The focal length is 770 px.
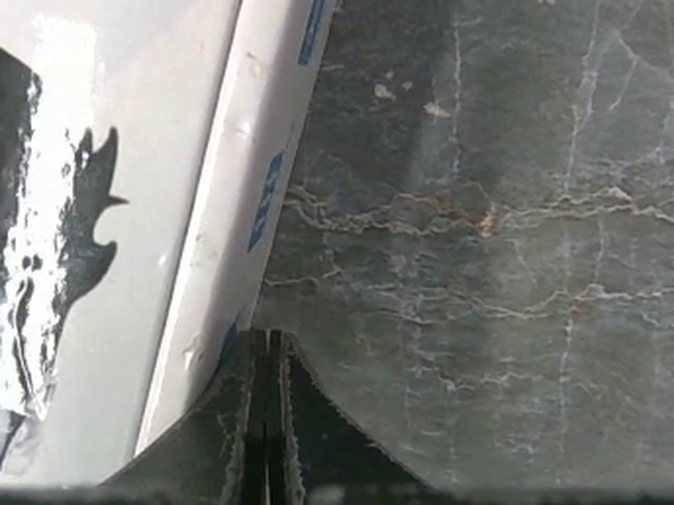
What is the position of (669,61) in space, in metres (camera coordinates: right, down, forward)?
(0.061, -0.035, 0.146)

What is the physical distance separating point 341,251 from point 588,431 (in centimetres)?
6.3

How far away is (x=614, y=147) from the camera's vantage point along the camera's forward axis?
0.491ft

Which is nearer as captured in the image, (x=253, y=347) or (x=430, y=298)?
(x=253, y=347)

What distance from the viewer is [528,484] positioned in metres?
0.166

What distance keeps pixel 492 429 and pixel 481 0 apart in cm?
8.7

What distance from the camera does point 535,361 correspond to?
0.160 metres

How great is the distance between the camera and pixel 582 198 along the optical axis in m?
0.152

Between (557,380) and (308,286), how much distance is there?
5.4cm

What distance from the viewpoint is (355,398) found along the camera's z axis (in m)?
0.165

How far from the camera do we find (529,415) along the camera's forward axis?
163 millimetres

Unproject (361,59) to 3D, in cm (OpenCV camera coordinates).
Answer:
(0.5, -3.8, 15.0)

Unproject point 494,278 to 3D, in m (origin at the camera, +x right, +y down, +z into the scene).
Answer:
(0.031, 0.005, 0.157)

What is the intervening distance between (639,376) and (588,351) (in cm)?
1.1

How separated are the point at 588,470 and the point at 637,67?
82 millimetres

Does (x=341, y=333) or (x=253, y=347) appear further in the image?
(x=341, y=333)

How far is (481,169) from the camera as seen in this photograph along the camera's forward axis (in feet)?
0.500

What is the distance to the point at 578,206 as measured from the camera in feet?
0.501

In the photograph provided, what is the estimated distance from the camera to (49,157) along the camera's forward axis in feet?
0.345
